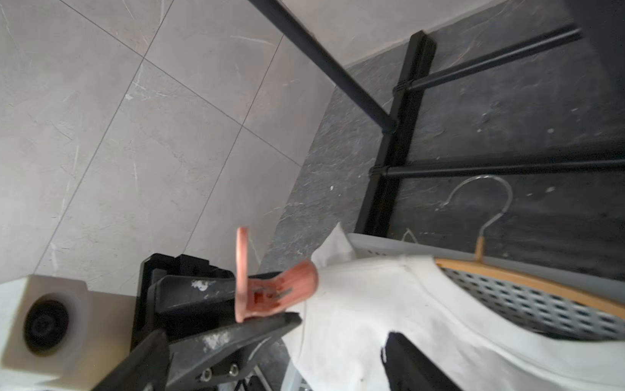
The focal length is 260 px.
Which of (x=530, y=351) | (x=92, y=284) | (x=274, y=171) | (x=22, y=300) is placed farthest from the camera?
(x=274, y=171)

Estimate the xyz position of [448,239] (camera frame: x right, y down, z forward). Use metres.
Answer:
(0.172, 0.054, 0.355)

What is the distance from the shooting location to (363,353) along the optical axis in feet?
0.863

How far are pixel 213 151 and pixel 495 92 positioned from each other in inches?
21.42

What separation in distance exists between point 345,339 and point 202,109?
541 millimetres

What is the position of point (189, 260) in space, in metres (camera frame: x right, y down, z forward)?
(-0.096, 0.047, 0.187)

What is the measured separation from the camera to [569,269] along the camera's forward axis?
27.0 centimetres

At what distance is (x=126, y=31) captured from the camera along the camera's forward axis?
47.8 cm

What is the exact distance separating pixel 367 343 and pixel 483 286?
11.5 cm

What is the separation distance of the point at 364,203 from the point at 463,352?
0.747 ft

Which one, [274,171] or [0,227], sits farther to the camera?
[274,171]

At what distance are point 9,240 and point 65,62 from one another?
0.325 m

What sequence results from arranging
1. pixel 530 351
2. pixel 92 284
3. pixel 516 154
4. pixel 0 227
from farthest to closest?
pixel 92 284 > pixel 0 227 > pixel 516 154 > pixel 530 351

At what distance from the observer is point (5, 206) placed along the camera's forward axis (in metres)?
0.392

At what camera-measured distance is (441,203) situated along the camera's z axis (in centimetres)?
38.0

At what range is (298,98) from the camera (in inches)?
28.85

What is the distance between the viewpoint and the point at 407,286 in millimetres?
251

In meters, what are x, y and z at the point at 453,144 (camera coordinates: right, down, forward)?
(0.202, -0.069, 0.404)

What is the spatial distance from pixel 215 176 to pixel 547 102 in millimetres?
593

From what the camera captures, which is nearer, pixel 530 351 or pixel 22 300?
pixel 22 300

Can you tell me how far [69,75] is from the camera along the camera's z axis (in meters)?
0.430

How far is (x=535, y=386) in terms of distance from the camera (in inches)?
7.99
